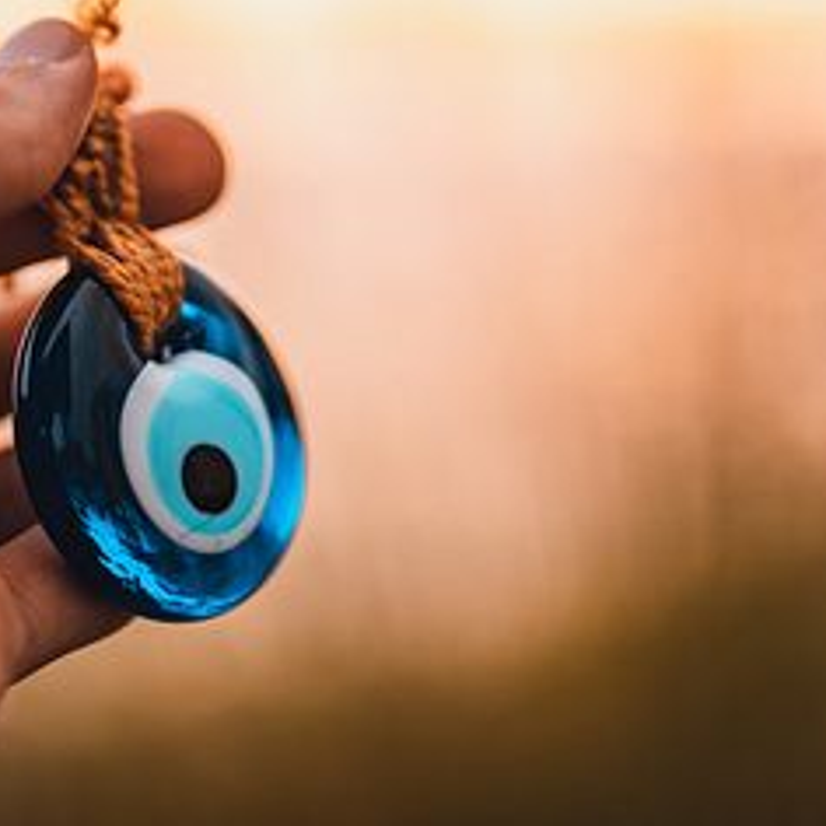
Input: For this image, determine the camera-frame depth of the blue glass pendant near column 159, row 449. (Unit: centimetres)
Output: 44.7 centimetres.
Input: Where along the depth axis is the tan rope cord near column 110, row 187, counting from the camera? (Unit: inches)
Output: 18.6 inches.
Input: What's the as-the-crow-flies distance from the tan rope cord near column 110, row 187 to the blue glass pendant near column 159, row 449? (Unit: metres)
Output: 0.051 metres.
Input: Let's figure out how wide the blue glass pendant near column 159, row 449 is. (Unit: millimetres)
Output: 59 millimetres.
